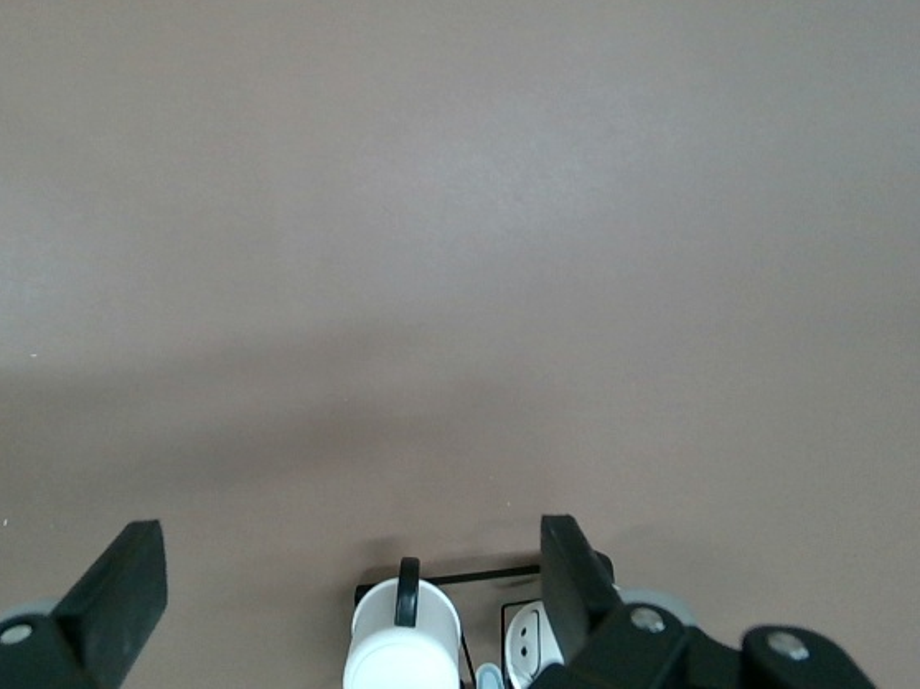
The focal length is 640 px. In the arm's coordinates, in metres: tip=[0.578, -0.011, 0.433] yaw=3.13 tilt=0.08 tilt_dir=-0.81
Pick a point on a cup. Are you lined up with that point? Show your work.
Cup: pixel (404, 622)
Spot straight below the gripper: (407, 332)
Error right in the image: about 0.000 m
Error up in the image: about -0.212 m
Image right, in the arm's axes = (cos(yaw), sin(yaw)) = (cos(3.13), sin(3.13)) = (-1.000, 0.012)
Image up, in the arm's axes = (-sin(yaw), cos(yaw)) = (-0.012, -1.000)
Move = error right * image right + error up * image up = 0.000 * (-1.000, 0.012) + (-0.212) * (-0.012, -1.000) = (0.003, 0.212) m
Goal = tip + move = (0.578, -0.011) + (0.003, 0.212) = (0.581, 0.201) m
Length of the move = sqrt(0.003^2 + 0.212^2) = 0.212 m
Lined up (within 0.02 m)? 0.212 >= 0.02, so no
